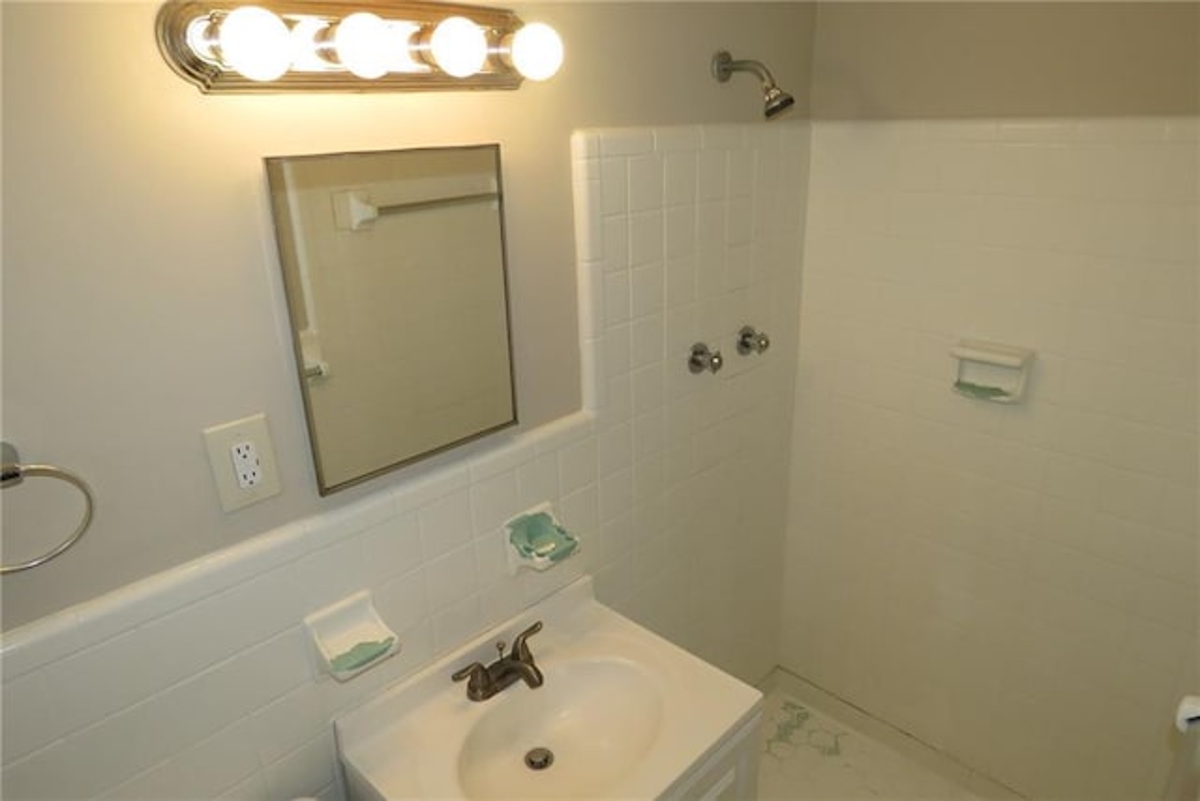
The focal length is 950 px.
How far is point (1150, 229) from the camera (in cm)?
165.7
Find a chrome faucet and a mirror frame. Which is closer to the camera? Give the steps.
Chrome faucet: at (503, 668), depth ~ 159.7 cm
Mirror frame: at (297, 312), depth ~ 126.8 cm
Compare the depths: 126.8 < 159.7
Closer: mirror frame
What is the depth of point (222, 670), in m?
1.31
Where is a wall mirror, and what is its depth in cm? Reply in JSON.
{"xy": [394, 302], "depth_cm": 139.3}
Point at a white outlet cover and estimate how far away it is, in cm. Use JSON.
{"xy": [225, 462], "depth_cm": 124.9}
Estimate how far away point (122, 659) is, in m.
1.21
